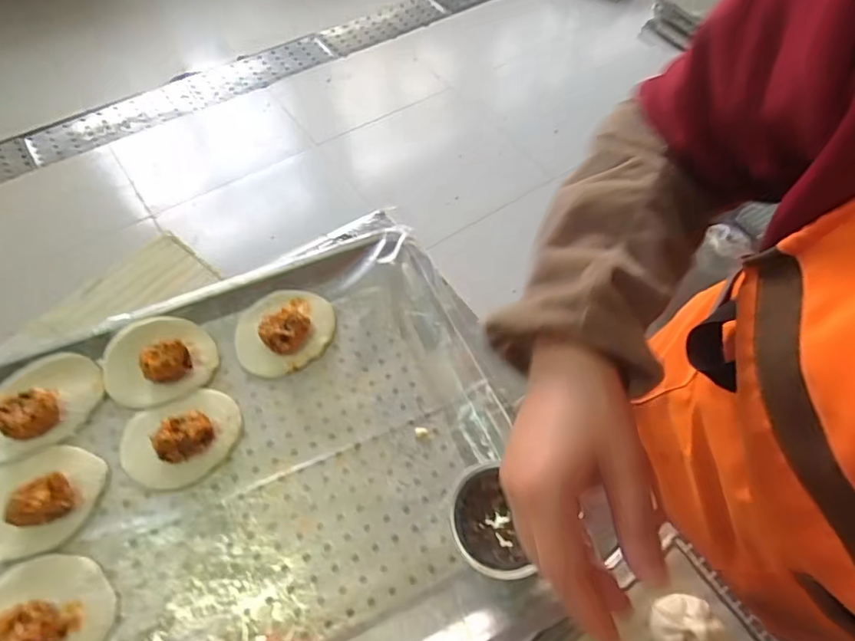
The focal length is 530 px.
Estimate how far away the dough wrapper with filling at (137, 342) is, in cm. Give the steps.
Edges: (101, 363), (219, 363)
Real span ≈ 10.9 cm
Span in pixels = 219 - 101 = 118 px
Distance = focal length × real span / span in pixels = 530 × 10.9 / 118 = 49.0 cm
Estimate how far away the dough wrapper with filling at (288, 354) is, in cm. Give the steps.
Edges: (235, 333), (335, 333)
Real span ≈ 9.7 cm
Span in pixels = 335 - 235 = 100 px
Distance = focal length × real span / span in pixels = 530 × 9.7 / 100 = 51.4 cm
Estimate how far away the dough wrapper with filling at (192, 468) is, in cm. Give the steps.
Edges: (120, 465), (242, 419)
Real span ≈ 11.1 cm
Span in pixels = √((242 - 120)² + (465 - 419)²) = 130 px
Distance = focal length × real span / span in pixels = 530 × 11.1 / 130 = 45.3 cm
